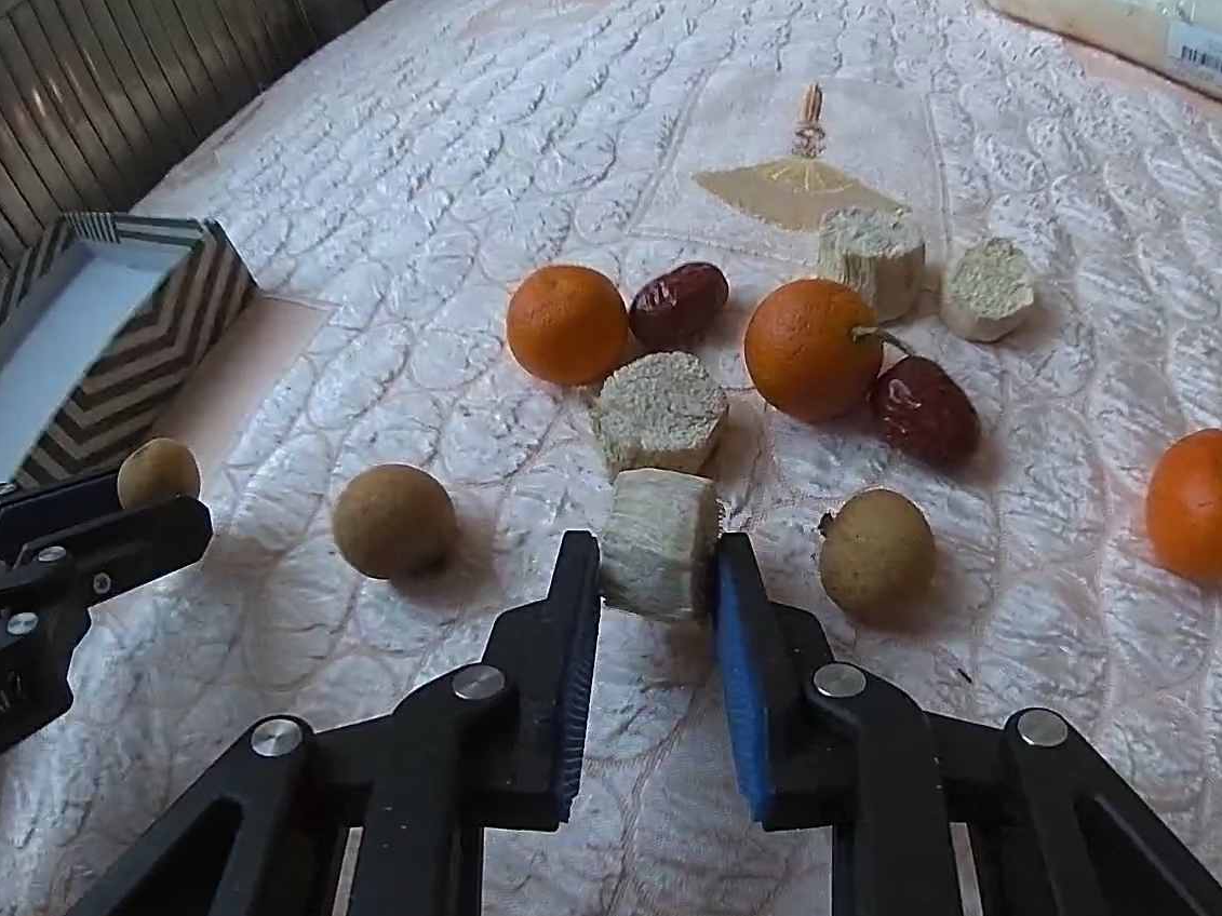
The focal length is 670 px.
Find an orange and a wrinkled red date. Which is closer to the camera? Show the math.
Orange: pixel (807, 362), depth ~ 14.2 cm
Wrinkled red date: pixel (681, 304), depth ~ 17.5 cm
Comparison: 14.2 < 17.5
Closer to the camera: orange
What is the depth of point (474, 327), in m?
0.20
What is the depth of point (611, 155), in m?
0.25
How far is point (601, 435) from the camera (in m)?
0.15
